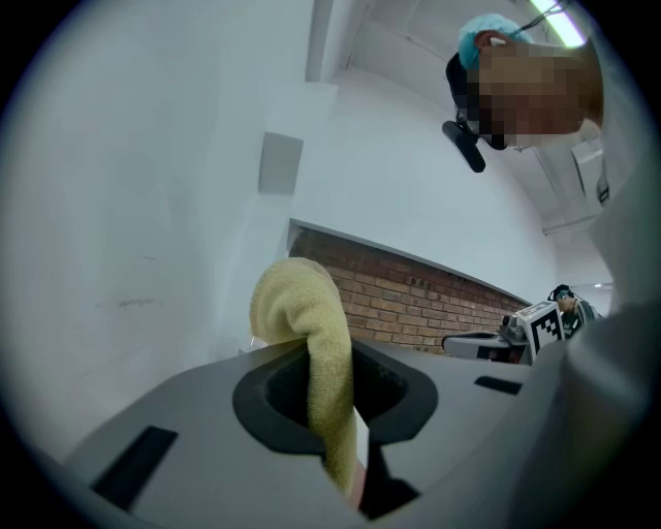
the cloth observed depth = 0.089 metres
